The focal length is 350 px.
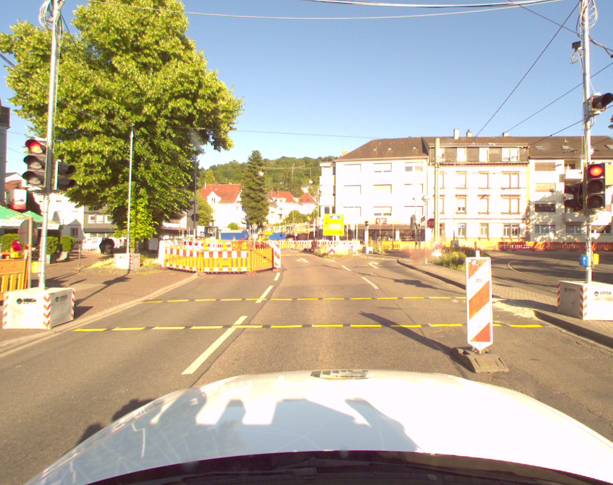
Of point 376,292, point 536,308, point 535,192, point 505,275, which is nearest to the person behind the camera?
point 536,308

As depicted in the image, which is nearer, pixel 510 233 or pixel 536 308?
pixel 536 308

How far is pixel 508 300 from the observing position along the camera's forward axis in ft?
25.5

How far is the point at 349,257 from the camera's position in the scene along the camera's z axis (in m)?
27.4

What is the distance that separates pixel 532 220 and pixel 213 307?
4840cm

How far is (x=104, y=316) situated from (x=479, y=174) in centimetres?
4757

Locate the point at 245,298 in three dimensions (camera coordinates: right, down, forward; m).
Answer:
(-1.50, 1.41, 9.18)

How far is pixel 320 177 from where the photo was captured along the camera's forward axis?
51107 mm

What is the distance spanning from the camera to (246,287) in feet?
37.8

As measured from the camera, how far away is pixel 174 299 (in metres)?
9.50

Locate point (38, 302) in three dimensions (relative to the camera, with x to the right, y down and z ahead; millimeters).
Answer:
(-4580, 1021, 6555)

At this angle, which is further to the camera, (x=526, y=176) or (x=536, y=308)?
(x=526, y=176)

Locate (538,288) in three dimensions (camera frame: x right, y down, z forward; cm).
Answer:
(740, 146, 1071)

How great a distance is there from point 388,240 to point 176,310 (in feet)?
139

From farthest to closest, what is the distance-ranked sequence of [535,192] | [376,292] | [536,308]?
1. [535,192]
2. [376,292]
3. [536,308]

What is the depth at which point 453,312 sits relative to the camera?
677 centimetres

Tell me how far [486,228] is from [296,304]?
1750 inches

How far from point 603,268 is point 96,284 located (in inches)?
929

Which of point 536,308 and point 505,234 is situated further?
point 505,234

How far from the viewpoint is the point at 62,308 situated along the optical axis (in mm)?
6948

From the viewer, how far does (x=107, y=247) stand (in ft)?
99.3

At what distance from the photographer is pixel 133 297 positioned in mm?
10075

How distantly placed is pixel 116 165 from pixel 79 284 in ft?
21.8
